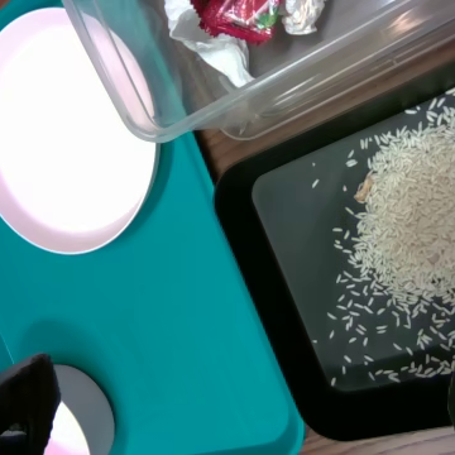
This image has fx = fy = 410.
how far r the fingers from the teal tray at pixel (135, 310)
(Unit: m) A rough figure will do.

Distance is 0.27 meters.

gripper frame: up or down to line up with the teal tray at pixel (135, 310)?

It's down.

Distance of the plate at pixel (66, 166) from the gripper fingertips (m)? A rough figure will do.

It measures 0.30 meters.

